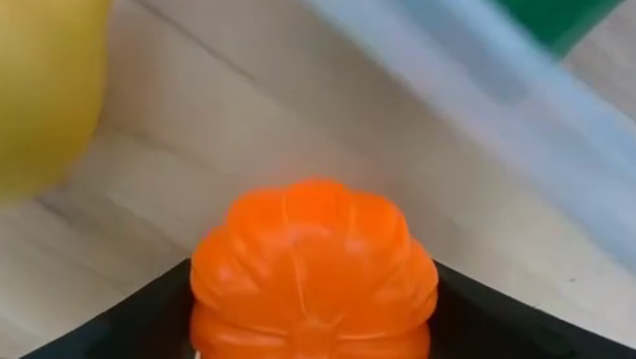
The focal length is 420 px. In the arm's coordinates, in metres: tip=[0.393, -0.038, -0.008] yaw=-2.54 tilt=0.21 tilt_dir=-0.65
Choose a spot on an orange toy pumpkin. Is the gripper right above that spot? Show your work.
Orange toy pumpkin: at (313, 300)
Going straight down, the gripper lands at: (302, 277)
Gap right in the picture ≈ 0.001 m
Gap up in the picture ≈ 0.007 m (as if seen from straight overhead; perspective puts the point's pixel below the landing spot)
Picture right, in the arm's axes = (cos(yaw), sin(yaw)) = (cos(-2.54), sin(-2.54)) = (-0.824, -0.566)
Picture up, in the arm's axes = (-sin(yaw), cos(yaw)) = (0.566, -0.824)
Move = gap right × picture right + gap up × picture up = 0.001 × (-0.824, -0.566) + 0.007 × (0.566, -0.824) = (0.003, -0.006) m
New position = tip + move = (0.393, -0.038) + (0.003, -0.006) = (0.396, -0.044) m
Distance to move = √(0.003² + (-0.006)²) = 0.007 m
Lined up (within 0.02 m)? 0.007 < 0.02, so yes
